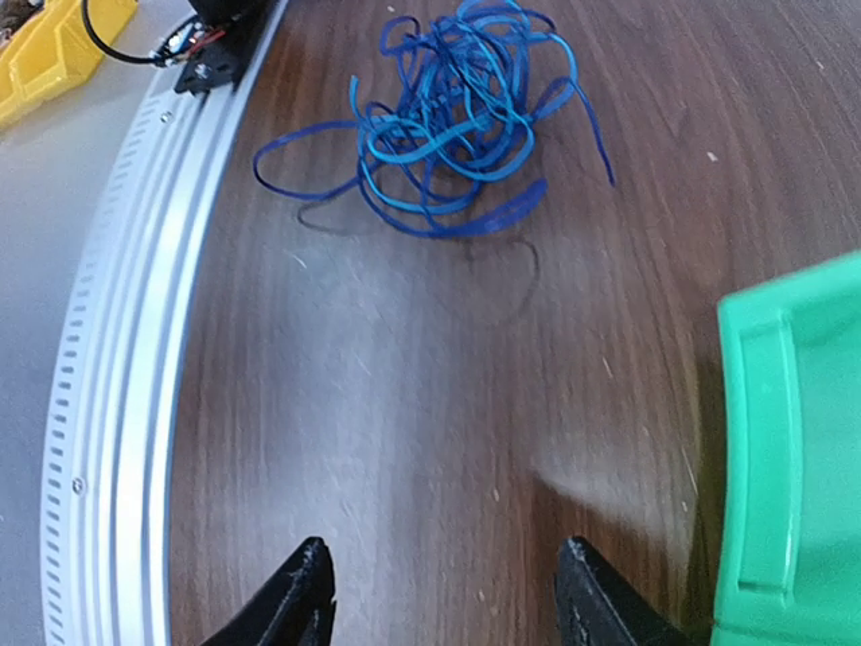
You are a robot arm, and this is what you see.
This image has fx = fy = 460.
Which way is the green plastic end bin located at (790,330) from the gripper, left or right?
right

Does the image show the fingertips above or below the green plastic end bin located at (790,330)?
below

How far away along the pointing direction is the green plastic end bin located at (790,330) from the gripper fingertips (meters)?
0.052 meters

